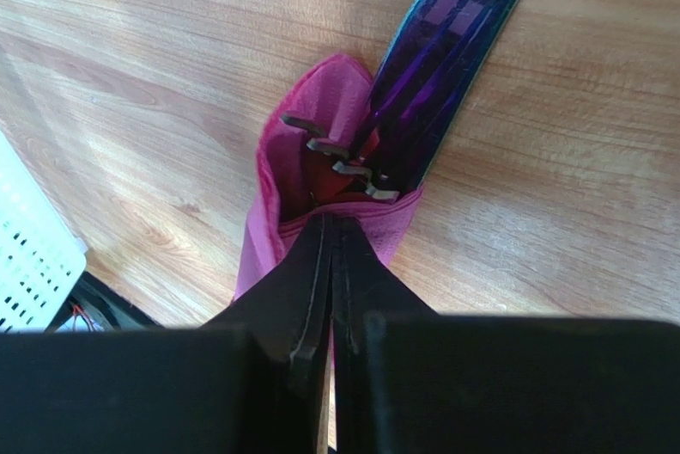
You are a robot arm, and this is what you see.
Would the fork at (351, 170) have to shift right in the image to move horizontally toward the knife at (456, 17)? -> Yes.
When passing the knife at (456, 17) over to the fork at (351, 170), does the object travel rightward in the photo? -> No.
